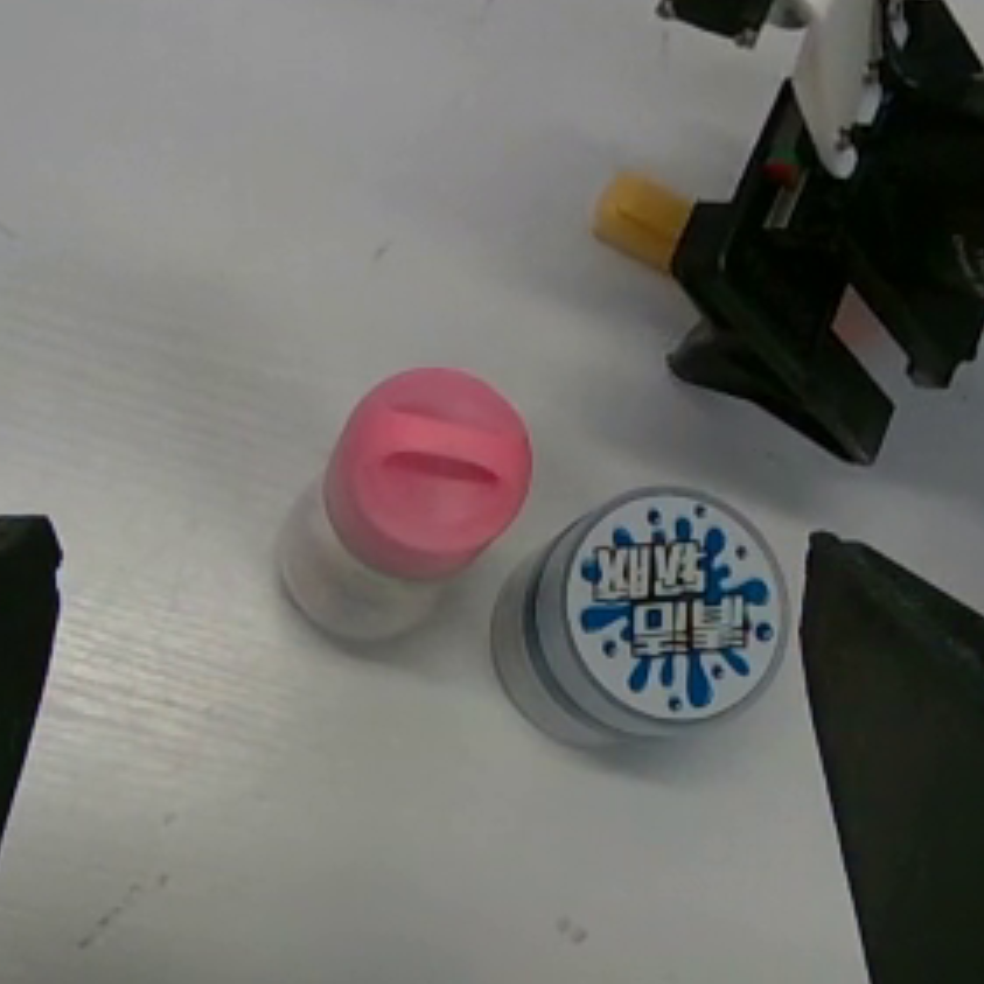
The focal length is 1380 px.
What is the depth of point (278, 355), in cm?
41.8
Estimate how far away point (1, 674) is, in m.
0.13
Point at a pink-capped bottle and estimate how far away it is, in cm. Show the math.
Pixel: (425, 481)
Opposite edges: (334, 459), (479, 556)
Span in the image = sqrt((479 - 334)**2 + (556 - 459)**2) = 174 px
Real span ~ 3.7 cm
Depth = focal length * real span / span in the image = 1380 * 3.7 / 174 = 29.3 cm
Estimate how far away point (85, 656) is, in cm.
38.0
